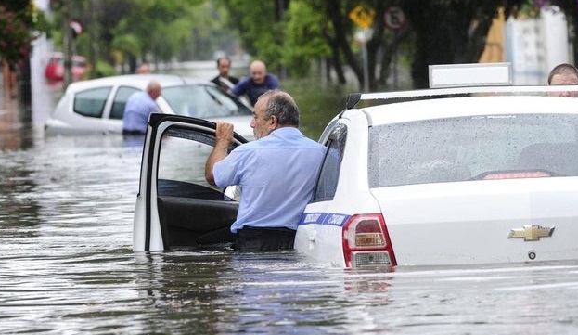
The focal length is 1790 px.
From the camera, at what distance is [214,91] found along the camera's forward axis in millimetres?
25192

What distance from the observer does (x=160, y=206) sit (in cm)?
1068

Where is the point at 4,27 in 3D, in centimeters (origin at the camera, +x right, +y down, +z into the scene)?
(-562, -277, 3530)

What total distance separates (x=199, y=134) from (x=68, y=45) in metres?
35.2

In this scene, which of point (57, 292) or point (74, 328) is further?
point (57, 292)

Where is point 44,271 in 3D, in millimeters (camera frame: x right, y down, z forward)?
(-1473, 627, 10796)

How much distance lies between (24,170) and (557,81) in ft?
34.7

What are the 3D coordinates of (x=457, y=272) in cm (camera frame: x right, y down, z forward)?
(76, 47, 804)

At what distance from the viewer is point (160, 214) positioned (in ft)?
35.1

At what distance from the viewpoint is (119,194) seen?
17.6 meters

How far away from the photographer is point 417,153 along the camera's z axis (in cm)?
838

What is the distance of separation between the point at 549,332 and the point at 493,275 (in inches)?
33.9

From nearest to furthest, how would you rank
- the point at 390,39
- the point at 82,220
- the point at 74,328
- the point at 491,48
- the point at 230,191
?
the point at 74,328
the point at 230,191
the point at 82,220
the point at 390,39
the point at 491,48

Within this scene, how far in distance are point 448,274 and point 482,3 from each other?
94.2 feet

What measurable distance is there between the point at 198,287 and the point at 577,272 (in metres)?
2.15

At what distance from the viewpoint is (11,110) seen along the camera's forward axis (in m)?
46.5

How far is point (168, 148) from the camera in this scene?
80.2 feet

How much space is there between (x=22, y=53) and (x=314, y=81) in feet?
112

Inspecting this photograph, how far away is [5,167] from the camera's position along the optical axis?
74.1 ft

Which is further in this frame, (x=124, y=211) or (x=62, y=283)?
(x=124, y=211)

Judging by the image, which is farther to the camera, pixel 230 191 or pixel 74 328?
pixel 230 191

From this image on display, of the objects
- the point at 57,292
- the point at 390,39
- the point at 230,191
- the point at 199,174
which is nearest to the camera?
the point at 57,292

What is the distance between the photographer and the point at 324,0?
1926 inches
